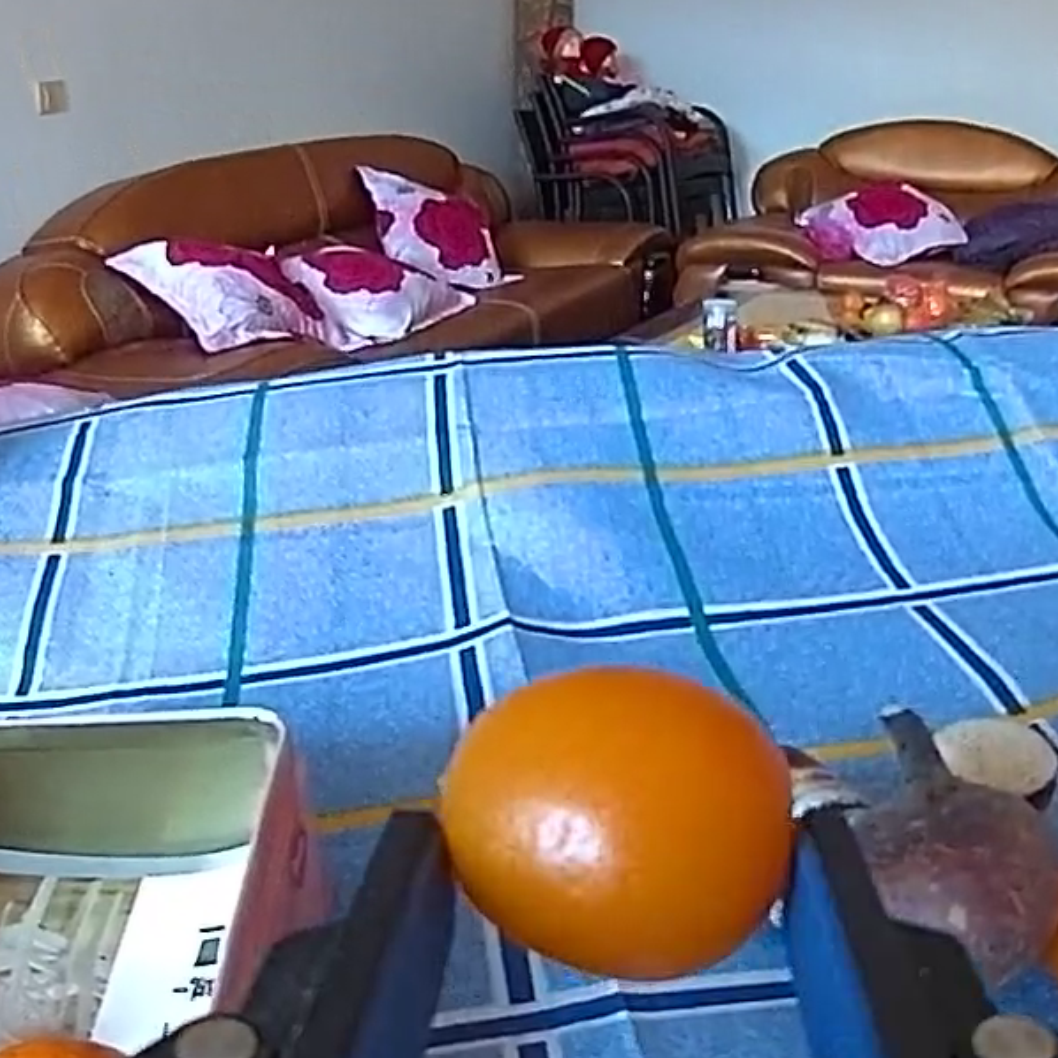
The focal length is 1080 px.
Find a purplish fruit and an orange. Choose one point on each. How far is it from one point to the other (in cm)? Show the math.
Purplish fruit: at (956, 876), depth ≈ 18.8 cm
Orange: at (616, 820), depth ≈ 10.6 cm
Offset in the image plane ≈ 7.1 cm
Depth offset = 18.8 - 10.6 = 8.2 cm
Total distance = sqrt(offset in the image plane^2 + depth offset^2) = sqrt(7.1^2 + 8.2^2) = 10.8 cm
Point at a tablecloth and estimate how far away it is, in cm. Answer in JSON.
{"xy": [646, 522], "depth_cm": 39.1}
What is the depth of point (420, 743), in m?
0.299
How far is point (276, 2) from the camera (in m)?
2.937
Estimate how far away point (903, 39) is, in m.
3.736
